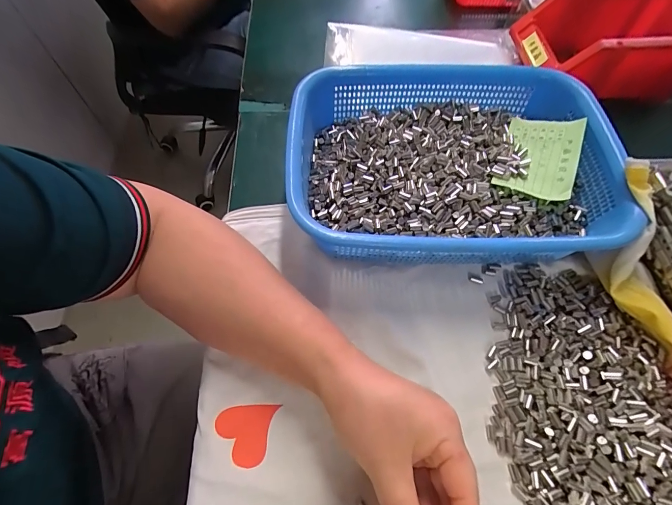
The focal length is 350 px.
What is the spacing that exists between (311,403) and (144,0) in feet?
2.45

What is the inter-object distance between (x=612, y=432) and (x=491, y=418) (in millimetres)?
78

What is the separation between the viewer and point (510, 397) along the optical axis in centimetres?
28.2

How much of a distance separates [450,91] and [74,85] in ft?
3.48

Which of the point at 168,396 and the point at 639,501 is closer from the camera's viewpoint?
the point at 639,501

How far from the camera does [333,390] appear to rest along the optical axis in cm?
22.2

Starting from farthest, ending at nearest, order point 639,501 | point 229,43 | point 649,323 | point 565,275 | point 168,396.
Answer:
point 229,43
point 168,396
point 565,275
point 649,323
point 639,501

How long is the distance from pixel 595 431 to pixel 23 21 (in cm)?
125.4

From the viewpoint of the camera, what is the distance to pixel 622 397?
0.871 feet

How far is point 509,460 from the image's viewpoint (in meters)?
0.26

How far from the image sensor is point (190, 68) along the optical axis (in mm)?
823

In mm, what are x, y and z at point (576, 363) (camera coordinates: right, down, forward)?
(187, 86, 283)

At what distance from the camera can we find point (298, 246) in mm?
330

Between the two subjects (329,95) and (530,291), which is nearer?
(530,291)

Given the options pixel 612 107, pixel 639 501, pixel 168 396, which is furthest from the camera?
pixel 612 107

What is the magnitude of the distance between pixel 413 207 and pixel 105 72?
3.166 feet

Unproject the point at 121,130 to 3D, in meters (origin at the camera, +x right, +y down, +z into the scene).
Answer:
(-0.672, -0.381, 1.072)

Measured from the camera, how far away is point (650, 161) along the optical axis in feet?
0.93

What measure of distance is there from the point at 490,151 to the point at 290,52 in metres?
0.32

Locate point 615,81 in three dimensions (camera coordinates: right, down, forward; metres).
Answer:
(0.308, -0.189, 0.400)

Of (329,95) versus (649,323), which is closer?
(649,323)

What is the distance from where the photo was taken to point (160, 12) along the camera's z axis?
0.65 metres

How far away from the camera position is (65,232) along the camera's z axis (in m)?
0.20
